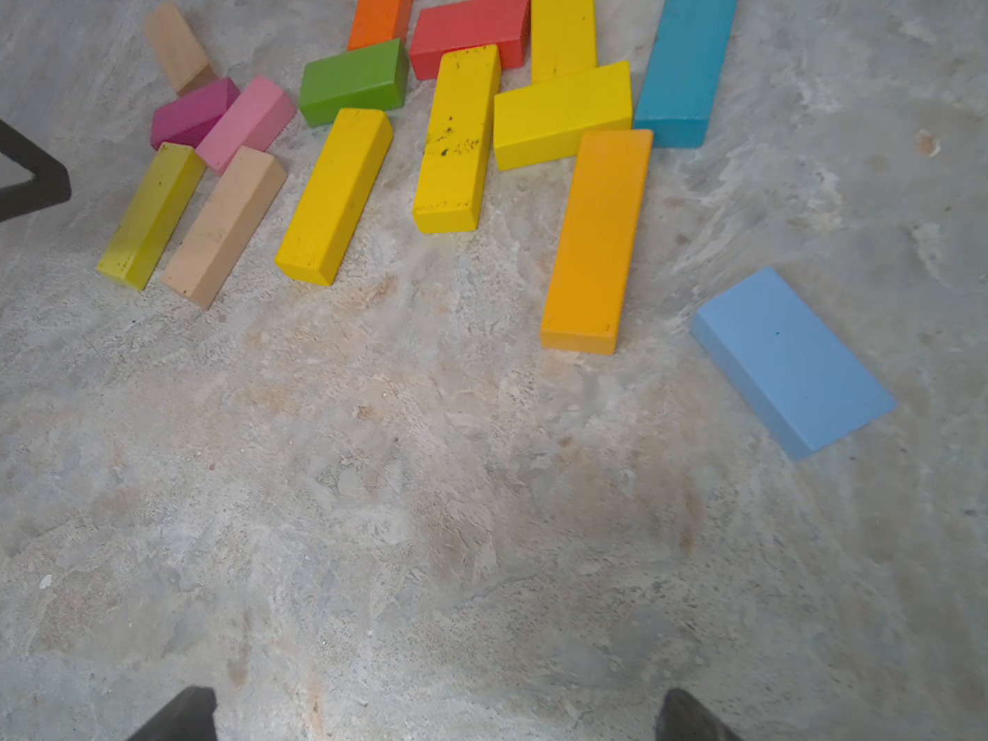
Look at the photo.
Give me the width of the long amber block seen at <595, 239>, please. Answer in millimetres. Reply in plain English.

The breadth of the long amber block seen at <595, 239> is about 29 mm.

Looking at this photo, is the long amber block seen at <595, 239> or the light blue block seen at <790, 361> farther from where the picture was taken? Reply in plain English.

Of the long amber block seen at <595, 239> and the light blue block seen at <790, 361>, the more remote from the camera is the long amber block.

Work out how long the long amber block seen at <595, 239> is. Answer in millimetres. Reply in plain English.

From one end to the other, the long amber block seen at <595, 239> is roughly 93 mm.

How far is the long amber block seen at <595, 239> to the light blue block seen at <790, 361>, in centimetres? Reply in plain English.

In the real scene, the long amber block seen at <595, 239> and the light blue block seen at <790, 361> are separated by 8.3 cm, point to point.

